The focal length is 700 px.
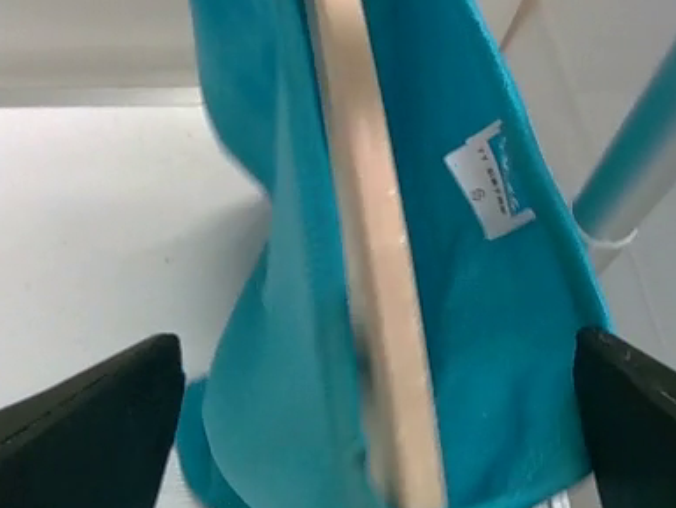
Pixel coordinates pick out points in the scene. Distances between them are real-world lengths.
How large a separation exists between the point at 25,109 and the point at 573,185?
524 millimetres

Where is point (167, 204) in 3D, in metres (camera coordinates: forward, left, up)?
(0.668, 0.158, 0.046)

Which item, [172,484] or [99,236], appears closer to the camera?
[172,484]

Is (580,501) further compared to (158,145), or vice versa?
(158,145)

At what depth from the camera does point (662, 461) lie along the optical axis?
0.097 meters

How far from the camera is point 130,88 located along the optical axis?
0.718m

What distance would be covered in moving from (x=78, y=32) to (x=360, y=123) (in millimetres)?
609

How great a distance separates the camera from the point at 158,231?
0.656 m

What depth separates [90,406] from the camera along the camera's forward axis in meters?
0.111

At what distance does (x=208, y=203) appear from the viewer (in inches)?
26.57

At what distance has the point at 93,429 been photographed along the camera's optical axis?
4.43 inches

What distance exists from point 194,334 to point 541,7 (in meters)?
0.438

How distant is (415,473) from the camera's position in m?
0.108

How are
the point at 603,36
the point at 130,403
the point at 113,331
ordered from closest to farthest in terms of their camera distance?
the point at 130,403 < the point at 603,36 < the point at 113,331

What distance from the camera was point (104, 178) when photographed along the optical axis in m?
0.672

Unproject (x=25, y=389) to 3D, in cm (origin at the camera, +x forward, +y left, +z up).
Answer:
(58.0, 25.0, -10.9)

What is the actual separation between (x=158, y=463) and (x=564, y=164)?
1.822 feet

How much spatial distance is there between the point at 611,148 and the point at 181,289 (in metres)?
0.501

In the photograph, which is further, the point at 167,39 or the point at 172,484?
the point at 167,39

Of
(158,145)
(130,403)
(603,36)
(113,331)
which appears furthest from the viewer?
(158,145)

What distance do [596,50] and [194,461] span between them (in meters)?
0.466

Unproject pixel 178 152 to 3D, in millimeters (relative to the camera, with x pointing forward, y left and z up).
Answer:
(696, 155, 100)

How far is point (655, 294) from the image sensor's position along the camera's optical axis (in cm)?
50.1
